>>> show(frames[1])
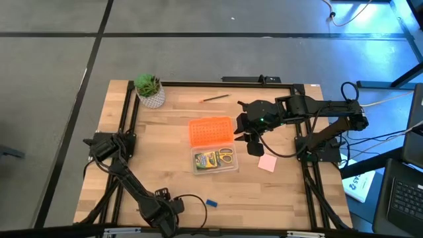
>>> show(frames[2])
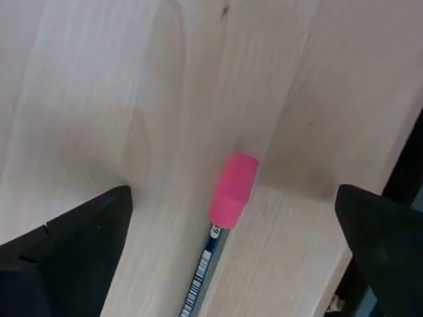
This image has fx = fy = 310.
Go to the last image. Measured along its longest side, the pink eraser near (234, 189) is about 2.7 centimetres.
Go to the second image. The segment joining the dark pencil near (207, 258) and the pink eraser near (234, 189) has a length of 3.1 centimetres.
